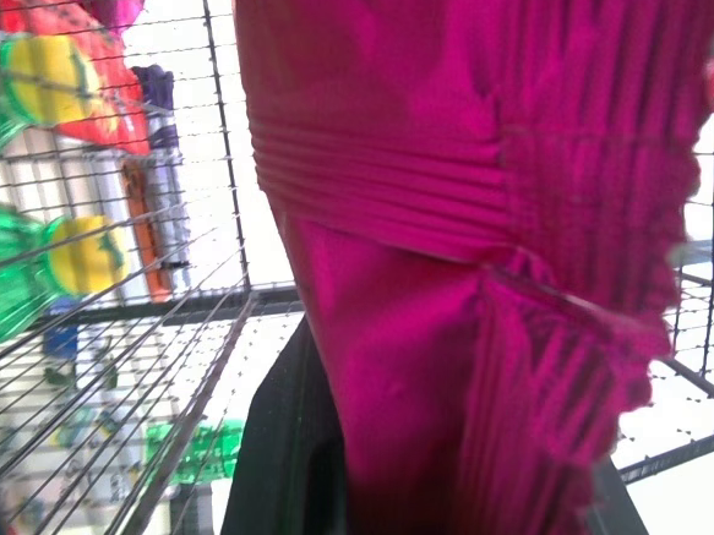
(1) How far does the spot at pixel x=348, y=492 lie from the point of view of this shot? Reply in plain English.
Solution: 0.065m, roughly.
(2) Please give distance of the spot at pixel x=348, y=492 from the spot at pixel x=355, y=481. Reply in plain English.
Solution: They're about 0.002m apart.
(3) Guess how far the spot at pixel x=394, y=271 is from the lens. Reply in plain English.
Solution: 0.063m, roughly.
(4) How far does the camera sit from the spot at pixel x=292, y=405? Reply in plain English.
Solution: 0.067m.
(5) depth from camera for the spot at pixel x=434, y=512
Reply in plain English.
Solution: The spot at pixel x=434, y=512 sits about 0.066m away.
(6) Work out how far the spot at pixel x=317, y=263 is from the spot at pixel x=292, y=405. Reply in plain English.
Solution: Best guess: 0.020m.
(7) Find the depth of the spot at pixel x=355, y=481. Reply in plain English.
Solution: 0.065m from the camera.
